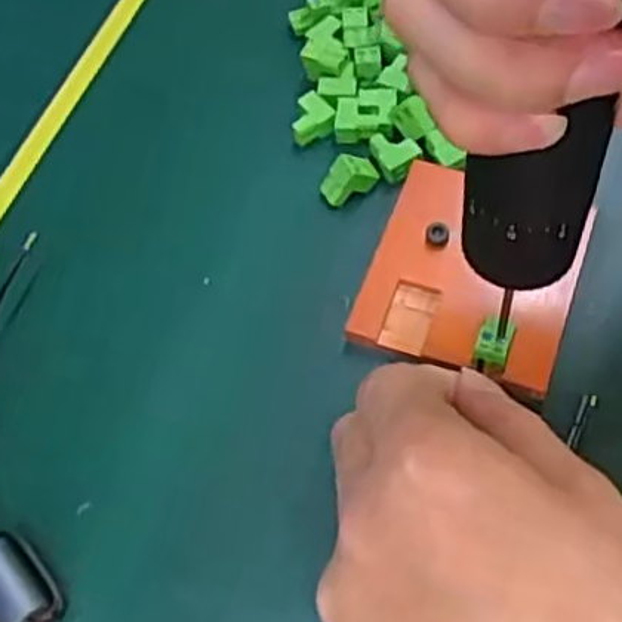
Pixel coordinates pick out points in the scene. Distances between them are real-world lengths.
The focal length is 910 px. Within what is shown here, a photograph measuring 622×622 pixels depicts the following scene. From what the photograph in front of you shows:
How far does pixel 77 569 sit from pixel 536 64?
21.5 centimetres

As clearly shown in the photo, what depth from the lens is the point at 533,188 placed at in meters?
0.219

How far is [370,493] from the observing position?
0.234m

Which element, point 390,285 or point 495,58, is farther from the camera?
point 390,285

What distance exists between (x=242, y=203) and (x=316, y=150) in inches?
1.44

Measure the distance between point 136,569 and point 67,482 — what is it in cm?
3.8

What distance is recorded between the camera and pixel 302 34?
0.383 metres

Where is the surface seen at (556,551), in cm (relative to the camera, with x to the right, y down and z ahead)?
(5.7, 5.6, 21.1)

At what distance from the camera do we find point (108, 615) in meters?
0.293

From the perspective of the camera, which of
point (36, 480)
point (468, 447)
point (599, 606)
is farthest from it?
point (36, 480)

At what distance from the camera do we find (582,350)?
0.316 meters

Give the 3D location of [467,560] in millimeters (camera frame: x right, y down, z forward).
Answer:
(36, 57, 212)

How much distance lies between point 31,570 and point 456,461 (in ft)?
0.473

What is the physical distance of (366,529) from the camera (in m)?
0.232

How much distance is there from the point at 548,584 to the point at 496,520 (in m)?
0.018

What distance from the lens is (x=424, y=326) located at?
12.54 inches

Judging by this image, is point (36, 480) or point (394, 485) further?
point (36, 480)

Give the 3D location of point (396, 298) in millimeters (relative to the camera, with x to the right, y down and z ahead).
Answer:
(30, -5, 322)

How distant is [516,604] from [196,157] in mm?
238

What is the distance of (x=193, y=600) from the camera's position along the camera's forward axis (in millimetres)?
294

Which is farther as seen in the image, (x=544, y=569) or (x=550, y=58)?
(x=544, y=569)

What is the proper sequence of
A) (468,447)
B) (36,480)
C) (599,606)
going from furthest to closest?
(36,480)
(468,447)
(599,606)

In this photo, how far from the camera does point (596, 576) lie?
209 millimetres
